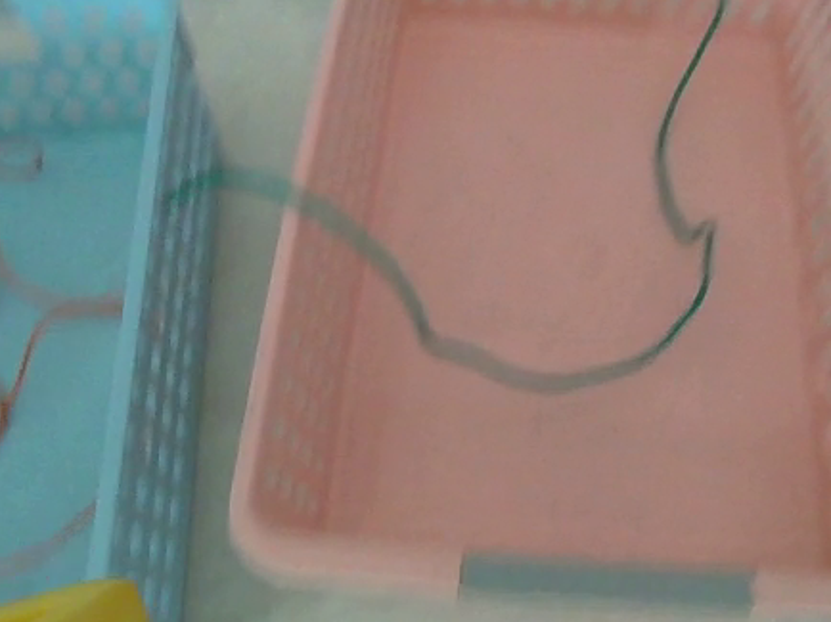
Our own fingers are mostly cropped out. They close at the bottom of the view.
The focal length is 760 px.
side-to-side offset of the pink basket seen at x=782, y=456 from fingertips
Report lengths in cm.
Roughly 11 cm to the right.

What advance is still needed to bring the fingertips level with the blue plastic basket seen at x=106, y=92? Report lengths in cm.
Close to 26 cm.

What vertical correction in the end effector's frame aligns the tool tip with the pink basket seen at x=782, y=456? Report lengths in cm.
Go 10 cm down.

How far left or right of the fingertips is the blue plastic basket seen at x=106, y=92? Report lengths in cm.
Approximately 18 cm to the left.

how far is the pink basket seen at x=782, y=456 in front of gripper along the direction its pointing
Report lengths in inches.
Around 7 in to go.

